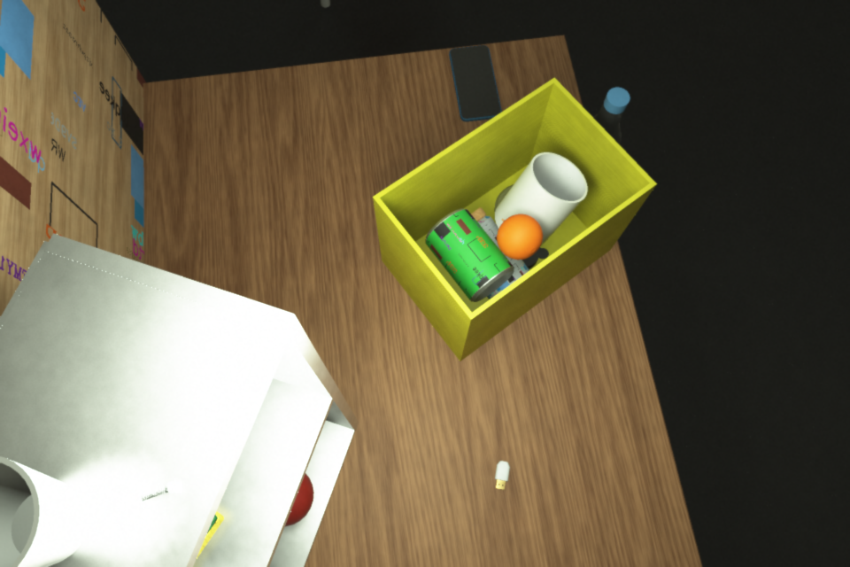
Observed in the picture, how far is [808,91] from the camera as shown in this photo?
6.280 ft

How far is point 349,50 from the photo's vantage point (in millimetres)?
1948

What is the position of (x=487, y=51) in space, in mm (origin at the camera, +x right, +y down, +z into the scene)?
(109, -404, 1179)

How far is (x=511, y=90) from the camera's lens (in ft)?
3.813

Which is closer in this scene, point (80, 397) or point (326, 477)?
point (80, 397)

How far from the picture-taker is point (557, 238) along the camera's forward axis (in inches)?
42.01

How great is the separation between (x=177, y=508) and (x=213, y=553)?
26.7 centimetres

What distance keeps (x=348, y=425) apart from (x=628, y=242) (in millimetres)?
1090

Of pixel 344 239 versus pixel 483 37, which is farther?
pixel 483 37

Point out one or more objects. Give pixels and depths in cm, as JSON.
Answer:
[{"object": "mug", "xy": [540, 201], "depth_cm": 89.2}, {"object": "can", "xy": [468, 254], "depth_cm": 88.0}]

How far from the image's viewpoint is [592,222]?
1048 mm

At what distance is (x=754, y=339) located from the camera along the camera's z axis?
1670 mm

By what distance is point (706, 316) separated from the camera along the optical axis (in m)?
1.689

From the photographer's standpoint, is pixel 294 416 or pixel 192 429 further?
pixel 294 416

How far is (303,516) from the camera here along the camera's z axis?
0.874 metres

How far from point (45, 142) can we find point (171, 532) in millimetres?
558

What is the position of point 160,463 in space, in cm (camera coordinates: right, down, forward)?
(-17.0, 11.6, 43.4)

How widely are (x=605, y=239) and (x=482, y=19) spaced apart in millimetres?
1264
